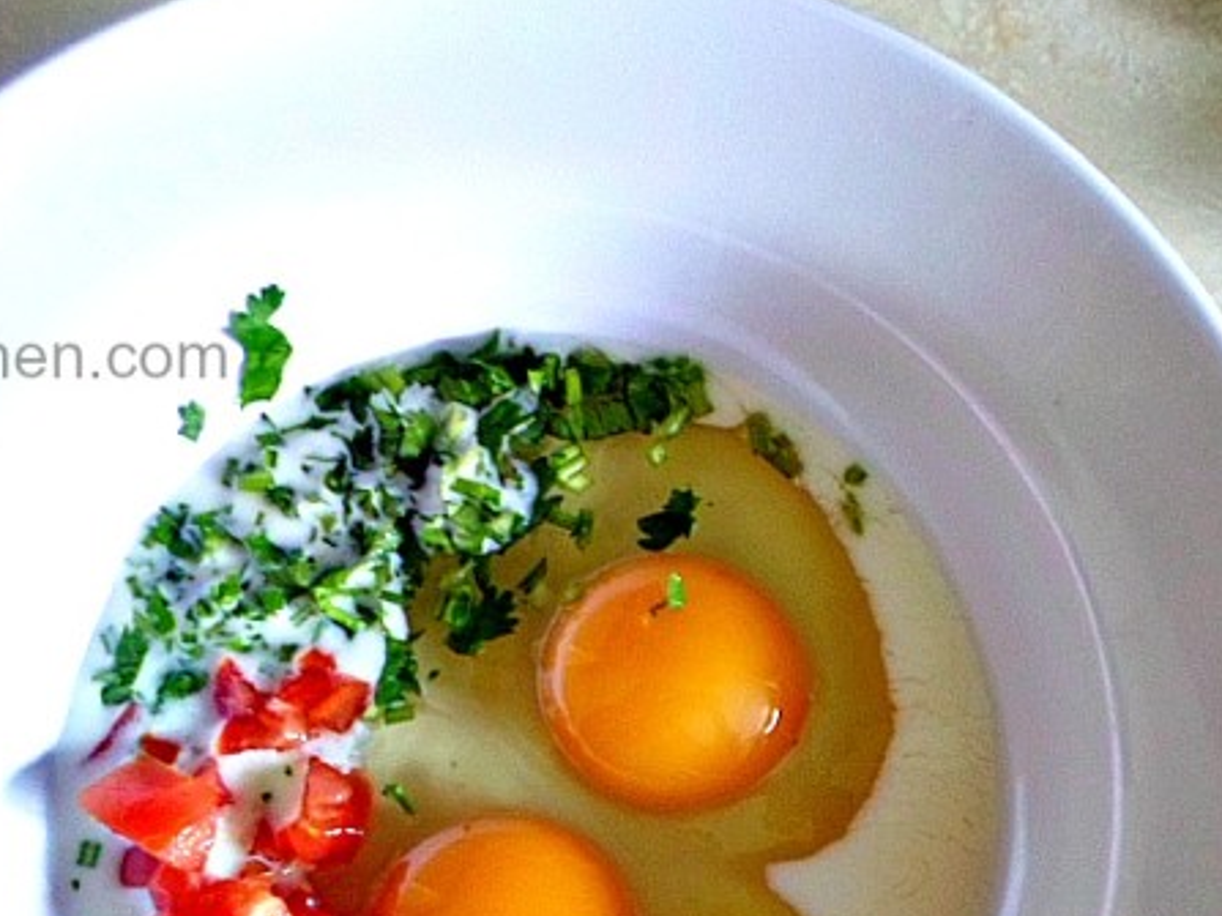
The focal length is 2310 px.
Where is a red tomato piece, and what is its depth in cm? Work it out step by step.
Location: (159, 807)
Edge pixels: (88, 786), (217, 829)
Span in the image = sqrt((217 - 88)**2 + (829 - 786)**2) = 136 px
True span ~ 2.0 cm
Depth = focal length * true span / span in the image = 2310 * 2.0 / 136 = 34.0 cm
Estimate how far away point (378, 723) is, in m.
0.355
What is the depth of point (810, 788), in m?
0.361
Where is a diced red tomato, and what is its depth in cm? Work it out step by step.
Location: (285, 704)
Edge pixels: (214, 709), (367, 693)
Span in the image = sqrt((367 - 214)**2 + (709 - 693)**2) = 154 px
True span ~ 2.3 cm
Depth = focal length * true span / span in the image = 2310 * 2.3 / 154 = 34.5 cm
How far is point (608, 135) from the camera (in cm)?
32.3
